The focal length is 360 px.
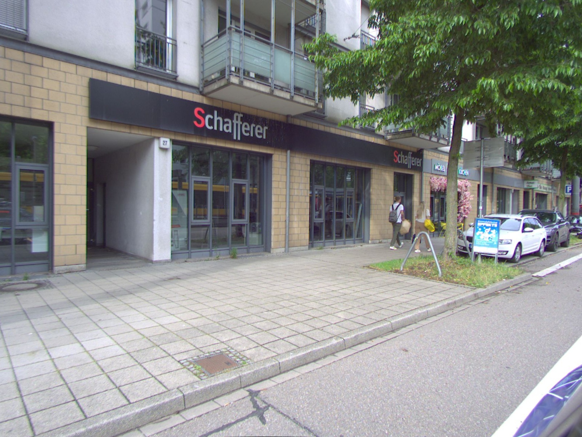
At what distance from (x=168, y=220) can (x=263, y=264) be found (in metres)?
2.57

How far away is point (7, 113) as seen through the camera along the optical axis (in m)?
6.41

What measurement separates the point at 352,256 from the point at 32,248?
802 centimetres

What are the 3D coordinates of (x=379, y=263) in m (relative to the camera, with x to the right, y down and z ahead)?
(2.28, 1.11, 9.47)

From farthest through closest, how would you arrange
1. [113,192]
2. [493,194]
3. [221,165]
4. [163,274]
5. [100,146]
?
[493,194] > [221,165] > [113,192] > [100,146] > [163,274]

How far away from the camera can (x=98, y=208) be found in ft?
39.9

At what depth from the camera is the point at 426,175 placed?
17819 millimetres

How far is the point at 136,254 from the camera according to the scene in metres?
9.38

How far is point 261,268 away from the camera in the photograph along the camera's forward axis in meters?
8.34

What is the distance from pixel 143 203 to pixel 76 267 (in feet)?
7.52

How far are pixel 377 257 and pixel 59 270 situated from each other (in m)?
8.20

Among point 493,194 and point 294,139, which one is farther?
point 493,194

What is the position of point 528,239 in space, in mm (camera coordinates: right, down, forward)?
(7730, 670, 12323)

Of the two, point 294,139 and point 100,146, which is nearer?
point 100,146

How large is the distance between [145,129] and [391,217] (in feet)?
29.1

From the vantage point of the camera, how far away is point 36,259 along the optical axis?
23.4 feet

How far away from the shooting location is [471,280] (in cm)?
775

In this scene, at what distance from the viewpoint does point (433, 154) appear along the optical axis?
1828 centimetres

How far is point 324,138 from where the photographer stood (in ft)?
40.5

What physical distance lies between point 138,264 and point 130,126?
307cm

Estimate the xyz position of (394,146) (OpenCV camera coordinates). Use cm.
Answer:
(431, -291, 1541)

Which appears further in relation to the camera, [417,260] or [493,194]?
[493,194]

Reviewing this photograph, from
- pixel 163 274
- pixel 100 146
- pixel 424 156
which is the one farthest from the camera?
pixel 424 156
